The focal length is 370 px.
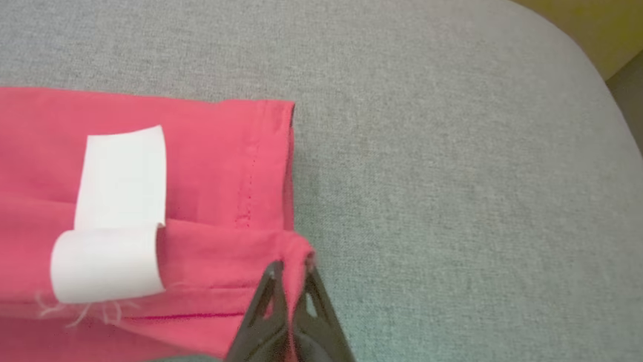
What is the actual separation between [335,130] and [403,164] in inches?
1.47

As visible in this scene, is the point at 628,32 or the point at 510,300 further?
the point at 628,32

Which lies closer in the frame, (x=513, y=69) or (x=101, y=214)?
(x=101, y=214)

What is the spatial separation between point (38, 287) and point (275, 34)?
0.18m

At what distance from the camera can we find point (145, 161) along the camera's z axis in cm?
11.2

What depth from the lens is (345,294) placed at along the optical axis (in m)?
0.14

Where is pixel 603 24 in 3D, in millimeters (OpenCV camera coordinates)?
(304, -168, 445)

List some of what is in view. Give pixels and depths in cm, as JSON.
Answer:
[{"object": "white label", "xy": [118, 219], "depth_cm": 10.0}]

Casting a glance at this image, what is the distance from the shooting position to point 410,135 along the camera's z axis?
198 millimetres

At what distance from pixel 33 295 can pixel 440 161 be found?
178mm

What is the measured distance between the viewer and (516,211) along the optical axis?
0.19m

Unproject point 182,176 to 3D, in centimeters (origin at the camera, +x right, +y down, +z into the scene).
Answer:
(-5.1, -0.2, 13.2)

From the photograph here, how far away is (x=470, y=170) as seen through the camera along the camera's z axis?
19.6 centimetres

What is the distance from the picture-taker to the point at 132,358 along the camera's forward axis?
0.11 m

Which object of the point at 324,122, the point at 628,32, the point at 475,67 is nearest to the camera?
the point at 324,122

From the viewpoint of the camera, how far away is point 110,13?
0.20 m

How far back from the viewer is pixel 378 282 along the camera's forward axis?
0.15m

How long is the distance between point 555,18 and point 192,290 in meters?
0.49
